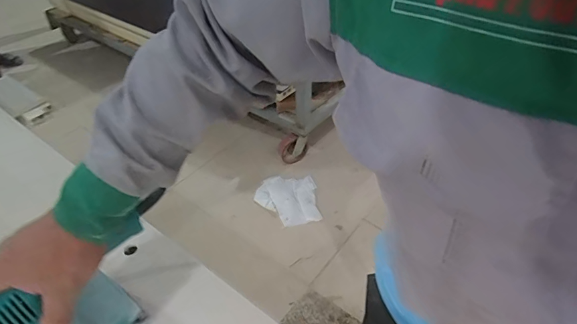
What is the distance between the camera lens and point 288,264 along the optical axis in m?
1.464

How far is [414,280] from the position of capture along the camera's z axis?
326 millimetres

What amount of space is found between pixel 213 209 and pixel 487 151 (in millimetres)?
1513

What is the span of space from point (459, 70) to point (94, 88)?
2.613m

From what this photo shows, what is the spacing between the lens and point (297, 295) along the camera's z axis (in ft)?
4.469

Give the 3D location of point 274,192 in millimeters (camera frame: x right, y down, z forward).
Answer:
(-61, 136, 1725)

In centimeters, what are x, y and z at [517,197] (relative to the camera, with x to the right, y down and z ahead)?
(11.2, 1.8, 19.0)

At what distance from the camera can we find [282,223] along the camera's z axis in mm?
1616

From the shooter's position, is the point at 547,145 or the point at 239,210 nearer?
the point at 547,145

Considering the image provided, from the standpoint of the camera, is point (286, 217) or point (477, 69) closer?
point (477, 69)

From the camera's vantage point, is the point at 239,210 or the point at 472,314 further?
the point at 239,210

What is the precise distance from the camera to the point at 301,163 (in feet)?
6.102

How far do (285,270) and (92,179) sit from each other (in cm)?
117.0

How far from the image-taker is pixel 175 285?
1.652 ft

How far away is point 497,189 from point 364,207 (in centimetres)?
146.8

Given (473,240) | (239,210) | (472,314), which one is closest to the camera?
(473,240)

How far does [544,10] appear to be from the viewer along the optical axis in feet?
0.514

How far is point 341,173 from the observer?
5.885ft

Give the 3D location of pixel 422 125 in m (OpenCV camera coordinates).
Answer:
(0.070, -0.019, 0.203)

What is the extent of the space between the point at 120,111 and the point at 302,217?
1.331 metres

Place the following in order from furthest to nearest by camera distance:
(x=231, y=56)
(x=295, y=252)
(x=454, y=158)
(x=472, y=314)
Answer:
1. (x=295, y=252)
2. (x=231, y=56)
3. (x=472, y=314)
4. (x=454, y=158)

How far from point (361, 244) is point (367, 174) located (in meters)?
0.395

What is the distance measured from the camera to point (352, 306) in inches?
51.94
